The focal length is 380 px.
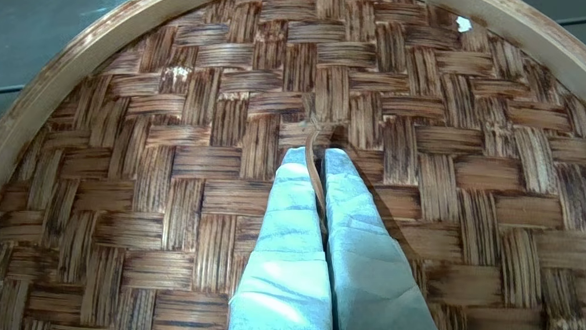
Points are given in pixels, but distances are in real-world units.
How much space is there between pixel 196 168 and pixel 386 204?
0.07m

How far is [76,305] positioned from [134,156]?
0.197 feet

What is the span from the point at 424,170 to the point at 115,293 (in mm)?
124

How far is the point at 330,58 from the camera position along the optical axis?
166 mm

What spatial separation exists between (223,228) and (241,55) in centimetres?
7.9

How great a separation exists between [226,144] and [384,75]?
0.07 meters

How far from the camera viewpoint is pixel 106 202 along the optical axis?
0.482 ft

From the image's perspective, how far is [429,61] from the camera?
0.17 m

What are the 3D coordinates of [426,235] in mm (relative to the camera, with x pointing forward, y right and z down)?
(137, 48, 26)

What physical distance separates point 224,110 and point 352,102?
0.177 feet

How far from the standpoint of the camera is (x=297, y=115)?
0.16 meters

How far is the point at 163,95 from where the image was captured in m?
0.16

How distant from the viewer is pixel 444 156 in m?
0.15

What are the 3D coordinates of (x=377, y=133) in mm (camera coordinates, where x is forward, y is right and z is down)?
(151, 34, -13)

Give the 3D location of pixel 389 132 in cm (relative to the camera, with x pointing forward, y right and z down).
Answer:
(15.1, 3.8, -1.3)

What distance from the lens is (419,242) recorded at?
5.35 inches

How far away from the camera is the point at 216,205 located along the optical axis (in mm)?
143

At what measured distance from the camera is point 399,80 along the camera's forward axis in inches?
6.32
